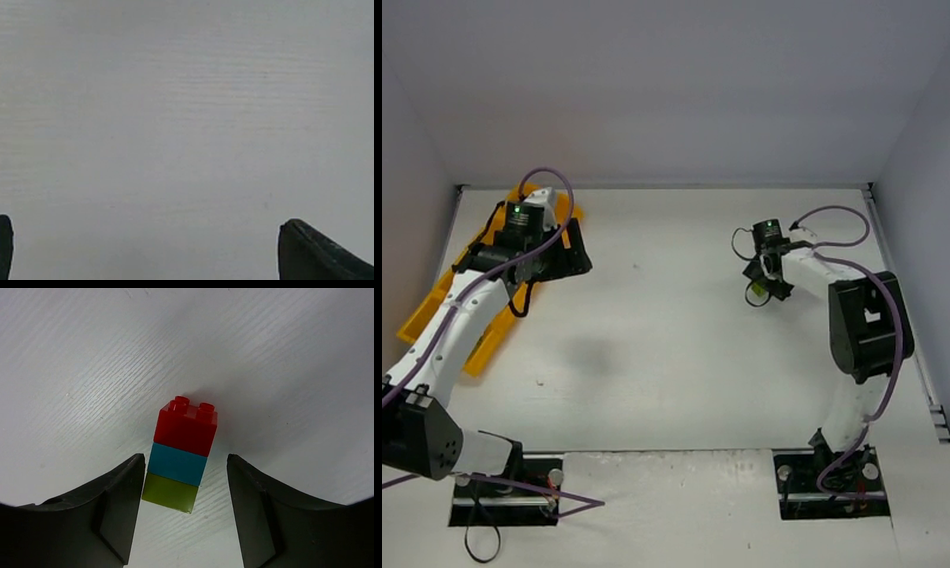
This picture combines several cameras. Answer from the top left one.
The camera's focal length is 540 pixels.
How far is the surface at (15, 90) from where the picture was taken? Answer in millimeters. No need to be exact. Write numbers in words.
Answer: Three hundred eight millimetres
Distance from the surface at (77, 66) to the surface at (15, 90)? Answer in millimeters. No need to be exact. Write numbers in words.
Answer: Thirty-nine millimetres
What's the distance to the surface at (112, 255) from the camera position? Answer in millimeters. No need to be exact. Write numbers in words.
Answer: Three hundred thirty-six millimetres
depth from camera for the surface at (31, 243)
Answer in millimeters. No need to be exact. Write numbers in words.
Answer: Three hundred eighteen millimetres
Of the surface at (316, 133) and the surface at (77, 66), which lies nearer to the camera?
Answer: The surface at (77, 66)
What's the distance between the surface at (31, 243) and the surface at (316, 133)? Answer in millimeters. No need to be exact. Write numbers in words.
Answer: Two hundred four millimetres
